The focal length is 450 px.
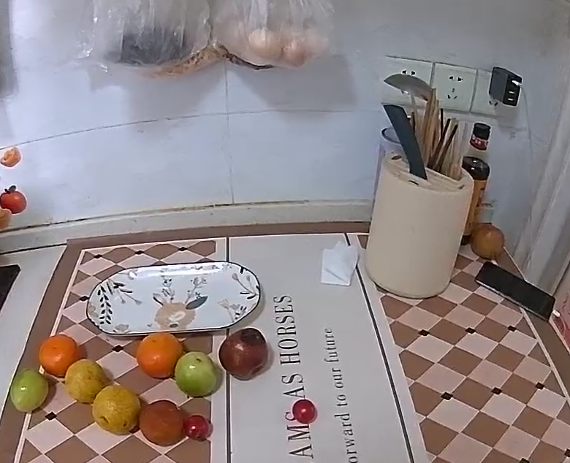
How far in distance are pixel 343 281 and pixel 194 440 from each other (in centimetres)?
36.7

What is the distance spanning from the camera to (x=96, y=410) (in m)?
0.49

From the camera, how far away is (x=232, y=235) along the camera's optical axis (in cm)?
87.2

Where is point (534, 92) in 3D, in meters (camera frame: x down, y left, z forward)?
(-0.307, -0.489, 0.778)

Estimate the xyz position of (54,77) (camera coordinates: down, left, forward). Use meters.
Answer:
(-0.290, 0.383, 0.682)

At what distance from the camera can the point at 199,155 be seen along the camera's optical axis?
815mm

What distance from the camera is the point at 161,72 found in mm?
672

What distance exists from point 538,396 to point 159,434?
54.2cm

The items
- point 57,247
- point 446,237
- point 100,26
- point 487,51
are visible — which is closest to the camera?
point 100,26

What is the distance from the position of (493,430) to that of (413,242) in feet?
0.99

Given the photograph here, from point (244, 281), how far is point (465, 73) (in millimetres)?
552

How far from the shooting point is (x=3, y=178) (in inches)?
30.29

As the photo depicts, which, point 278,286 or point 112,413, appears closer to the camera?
point 112,413

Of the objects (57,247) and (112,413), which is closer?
(112,413)

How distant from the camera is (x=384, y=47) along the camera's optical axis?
72.6cm

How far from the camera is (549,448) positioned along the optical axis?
493 mm

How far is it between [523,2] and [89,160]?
84.9cm

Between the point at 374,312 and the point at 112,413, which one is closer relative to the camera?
the point at 112,413

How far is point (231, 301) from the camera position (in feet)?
2.31

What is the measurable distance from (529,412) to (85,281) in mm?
767

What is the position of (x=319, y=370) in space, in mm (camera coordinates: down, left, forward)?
(191, -49, 603)

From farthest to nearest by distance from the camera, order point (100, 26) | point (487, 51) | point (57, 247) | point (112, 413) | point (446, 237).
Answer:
point (57, 247) > point (487, 51) > point (446, 237) > point (100, 26) > point (112, 413)

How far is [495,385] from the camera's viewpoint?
0.58 meters
